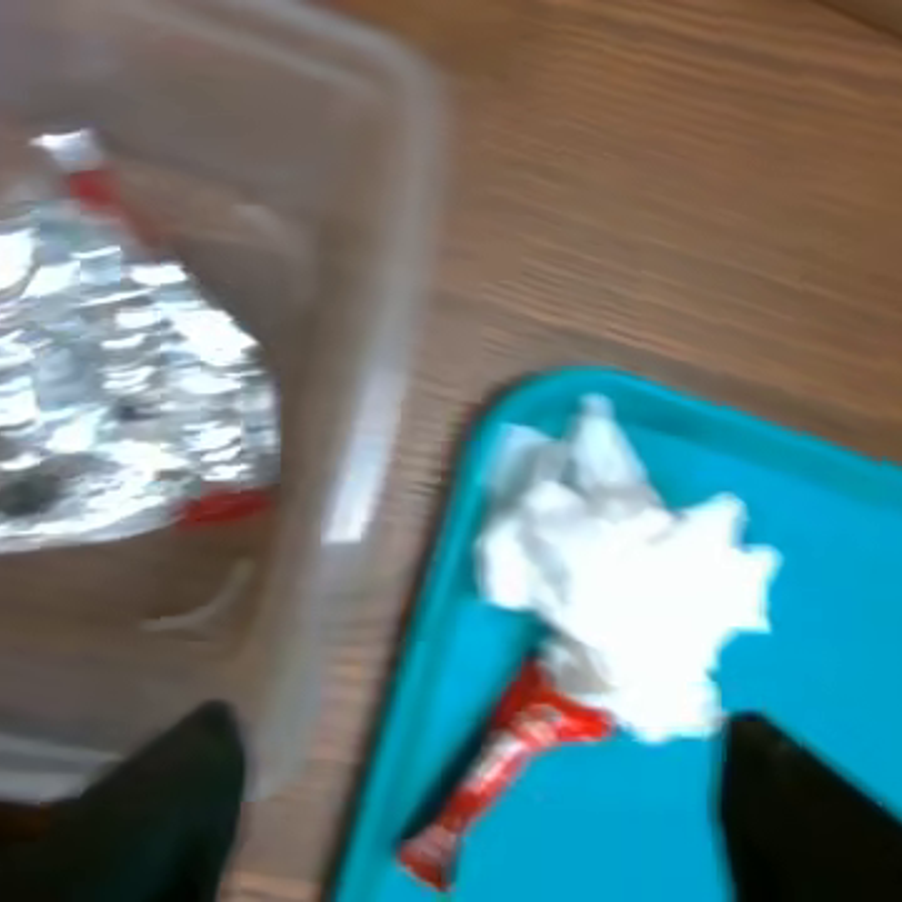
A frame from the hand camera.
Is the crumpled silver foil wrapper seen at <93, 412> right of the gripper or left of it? Going by the photo, left.
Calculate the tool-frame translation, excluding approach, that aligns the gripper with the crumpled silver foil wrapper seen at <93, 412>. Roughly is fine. It's 117 mm left and 24 mm down.
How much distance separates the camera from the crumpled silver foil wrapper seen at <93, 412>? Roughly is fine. Roughly 244 mm from the viewpoint.
